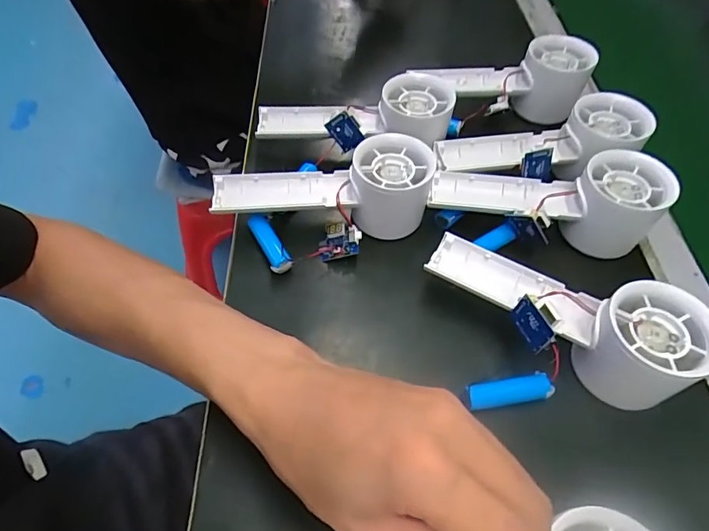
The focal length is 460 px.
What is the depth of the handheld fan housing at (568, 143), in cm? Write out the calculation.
Opposite edges: (443, 170), (645, 105)
True span ≈ 16.7 cm
Span in the image = √((645 - 443)² + (170 - 105)²) = 212 px
Depth = focal length · true span / span in the image = 460 · 16.7 / 212 = 36.2 cm
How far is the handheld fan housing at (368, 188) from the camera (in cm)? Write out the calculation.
Opposite edges: (214, 177), (424, 210)
True span ≈ 15.9 cm
Span in the image = √((424 - 214)² + (210 - 177)²) = 213 px
Depth = focal length · true span / span in the image = 460 · 15.9 / 213 = 34.3 cm
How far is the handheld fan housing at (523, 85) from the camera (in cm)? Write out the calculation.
Opposite edges: (416, 71), (597, 53)
True span ≈ 16.9 cm
Span in the image = √((597 - 416)² + (71 - 53)²) = 182 px
Depth = focal length · true span / span in the image = 460 · 16.9 / 182 = 42.7 cm
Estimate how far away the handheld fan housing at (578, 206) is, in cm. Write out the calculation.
Opposite edges: (438, 172), (645, 235)
True span ≈ 15.6 cm
Span in the image = √((645 - 438)² + (235 - 172)²) = 216 px
Depth = focal length · true span / span in the image = 460 · 15.6 / 216 = 33.2 cm
